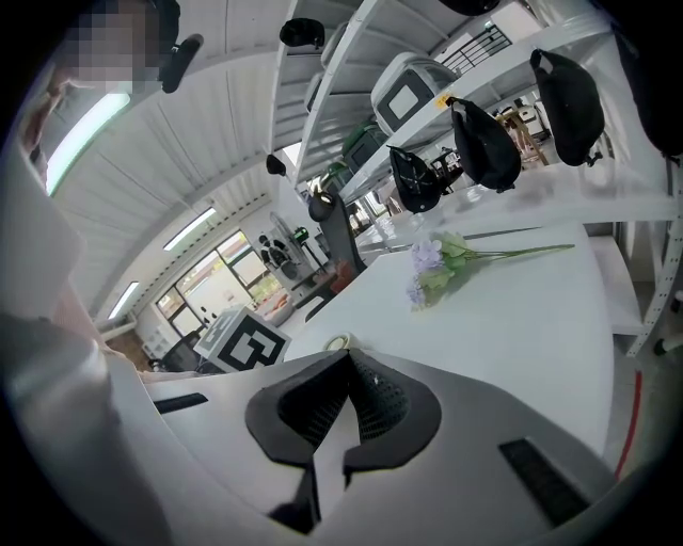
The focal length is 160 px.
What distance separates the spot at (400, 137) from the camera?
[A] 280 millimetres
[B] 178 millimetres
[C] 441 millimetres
[C] 441 millimetres

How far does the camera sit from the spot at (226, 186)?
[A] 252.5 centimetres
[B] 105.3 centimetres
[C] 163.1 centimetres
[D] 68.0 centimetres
[A] 252.5 centimetres

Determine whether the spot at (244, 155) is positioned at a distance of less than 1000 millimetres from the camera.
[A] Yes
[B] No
[B] No

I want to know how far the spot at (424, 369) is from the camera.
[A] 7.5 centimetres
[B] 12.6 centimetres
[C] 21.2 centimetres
[A] 7.5 centimetres

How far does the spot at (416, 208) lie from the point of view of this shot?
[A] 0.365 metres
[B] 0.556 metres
[B] 0.556 metres

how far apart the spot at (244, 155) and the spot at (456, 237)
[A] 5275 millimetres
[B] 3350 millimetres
[B] 3350 millimetres

